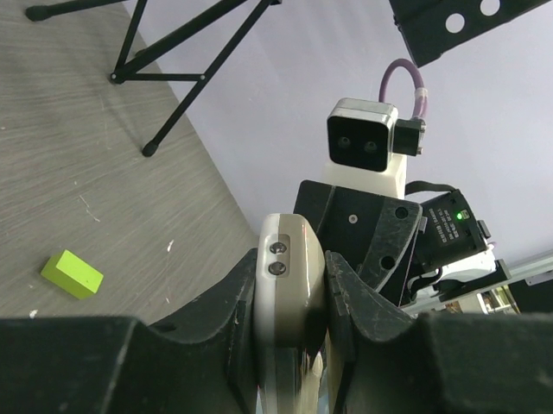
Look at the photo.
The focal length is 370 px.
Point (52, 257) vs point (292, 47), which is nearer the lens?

It looks like point (52, 257) is nearer.

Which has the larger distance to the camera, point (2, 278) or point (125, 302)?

Point (125, 302) is deeper.

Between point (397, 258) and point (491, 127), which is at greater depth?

Probably point (491, 127).

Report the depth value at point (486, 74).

It's roughly 705mm from the lens.

